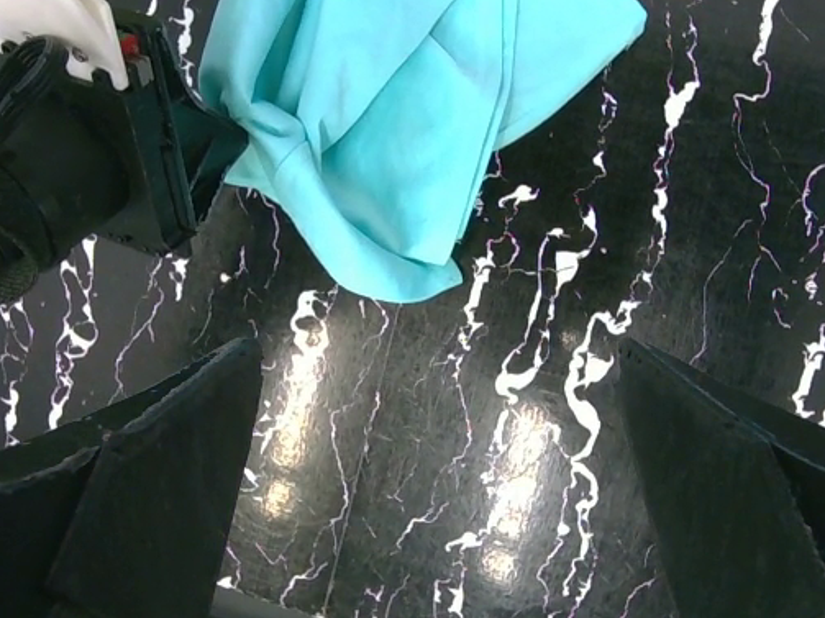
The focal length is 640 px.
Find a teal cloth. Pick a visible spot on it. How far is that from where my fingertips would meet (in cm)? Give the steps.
Where the fingertips would meet: pixel (435, 354), depth ≈ 14.9 cm
Teal cloth: pixel (412, 17), depth ≈ 34.7 cm
Forward = object depth - fingertip depth = 34.7 - 14.9 = 19.8 cm
Right of the fingertips ≈ -1.5 cm
Down from the fingertips ≈ -15.7 cm
Straight-line distance = √(forward² + right² + down²) = √(19.8² + (-1.5)² + (-15.7)²) = 25.3 cm
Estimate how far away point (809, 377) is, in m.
0.354
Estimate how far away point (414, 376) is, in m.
0.387
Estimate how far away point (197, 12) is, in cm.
39.7
